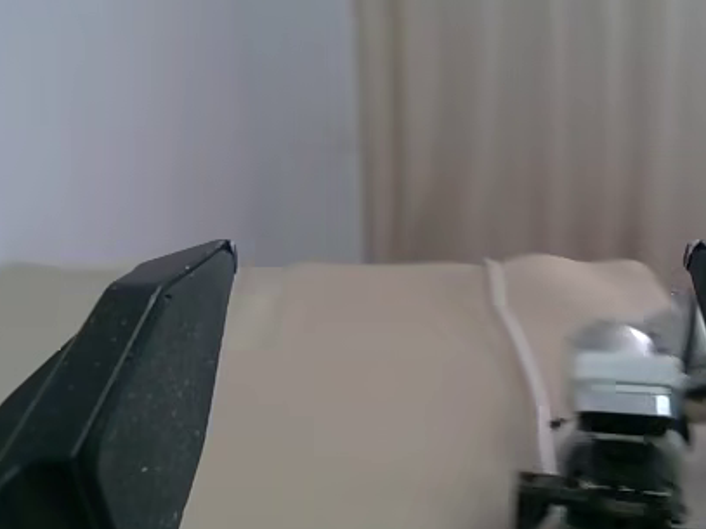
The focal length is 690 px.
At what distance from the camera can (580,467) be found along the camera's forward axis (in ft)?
1.09

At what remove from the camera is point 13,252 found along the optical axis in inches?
36.38

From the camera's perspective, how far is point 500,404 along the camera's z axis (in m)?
0.50

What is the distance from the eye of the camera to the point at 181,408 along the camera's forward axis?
81 mm

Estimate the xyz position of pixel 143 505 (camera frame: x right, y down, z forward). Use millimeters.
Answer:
(-21, 24, 71)

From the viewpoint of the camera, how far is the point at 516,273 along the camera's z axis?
74.9cm

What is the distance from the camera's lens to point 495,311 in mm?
659

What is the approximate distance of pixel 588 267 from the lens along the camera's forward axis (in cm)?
74.6

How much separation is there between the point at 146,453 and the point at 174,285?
1.9 cm

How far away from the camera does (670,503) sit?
30.2cm

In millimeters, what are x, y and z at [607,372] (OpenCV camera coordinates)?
(125, 53, 330)

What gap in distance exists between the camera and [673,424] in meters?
0.32

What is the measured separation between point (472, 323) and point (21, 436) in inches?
23.32

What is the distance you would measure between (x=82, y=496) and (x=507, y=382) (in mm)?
491

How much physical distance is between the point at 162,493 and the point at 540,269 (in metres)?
0.71

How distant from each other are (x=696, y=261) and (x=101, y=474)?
0.08 metres

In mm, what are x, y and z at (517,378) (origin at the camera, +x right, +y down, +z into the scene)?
(128, 89, 531)
